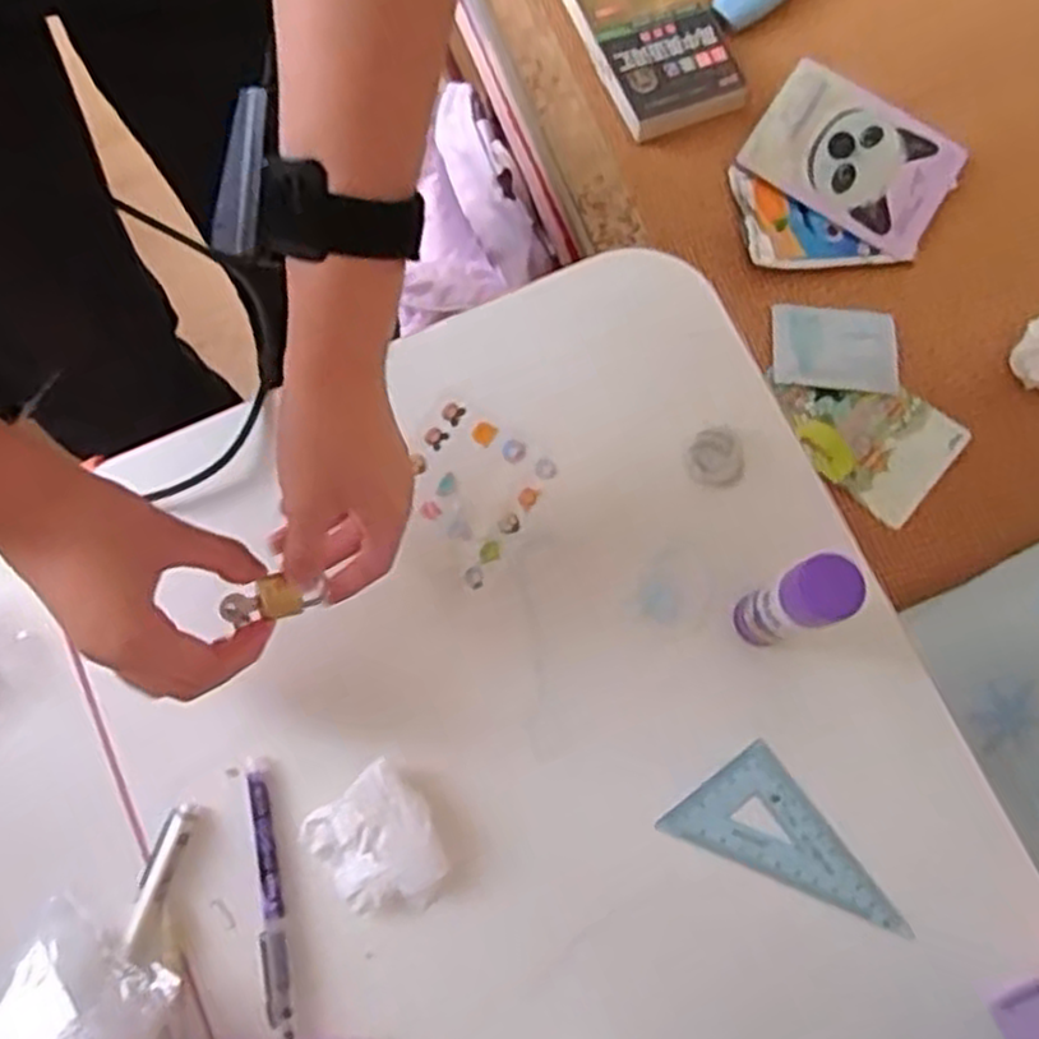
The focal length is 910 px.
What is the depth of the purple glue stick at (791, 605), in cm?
43.0
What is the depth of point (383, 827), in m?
0.438
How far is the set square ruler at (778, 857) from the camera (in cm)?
46.4
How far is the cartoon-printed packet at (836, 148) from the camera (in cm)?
74.1
